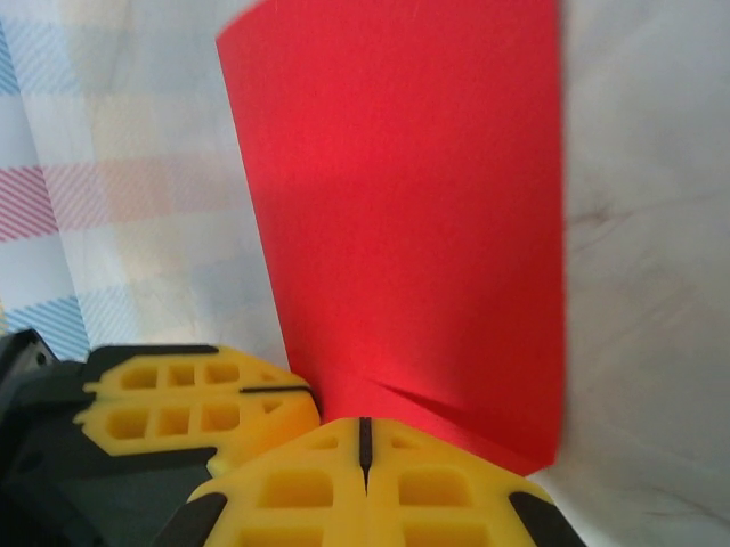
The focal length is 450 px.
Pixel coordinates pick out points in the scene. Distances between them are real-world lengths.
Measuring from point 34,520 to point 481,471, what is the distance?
11.0 centimetres

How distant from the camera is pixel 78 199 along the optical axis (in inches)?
15.46

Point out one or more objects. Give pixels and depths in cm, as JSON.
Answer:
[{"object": "sheet", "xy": [411, 218], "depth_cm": 9.7}]

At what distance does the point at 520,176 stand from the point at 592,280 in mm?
21

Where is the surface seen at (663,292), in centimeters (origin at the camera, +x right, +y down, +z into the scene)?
(4.3, 0.2, 6.3)

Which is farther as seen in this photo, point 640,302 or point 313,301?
point 313,301

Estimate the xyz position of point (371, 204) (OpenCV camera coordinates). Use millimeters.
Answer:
(3, -17, 105)

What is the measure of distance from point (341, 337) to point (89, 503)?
73mm

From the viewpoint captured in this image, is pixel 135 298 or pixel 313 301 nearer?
pixel 313 301

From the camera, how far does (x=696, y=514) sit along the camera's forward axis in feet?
0.22

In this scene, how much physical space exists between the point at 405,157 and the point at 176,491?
0.322 ft

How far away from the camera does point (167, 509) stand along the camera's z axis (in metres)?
0.11

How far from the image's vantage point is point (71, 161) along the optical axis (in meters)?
0.38

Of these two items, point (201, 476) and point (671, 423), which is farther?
point (201, 476)

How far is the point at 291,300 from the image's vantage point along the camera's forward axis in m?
0.14

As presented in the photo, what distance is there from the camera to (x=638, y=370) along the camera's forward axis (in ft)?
0.23

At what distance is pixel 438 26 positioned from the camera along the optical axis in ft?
0.26

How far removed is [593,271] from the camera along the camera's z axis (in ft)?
0.23
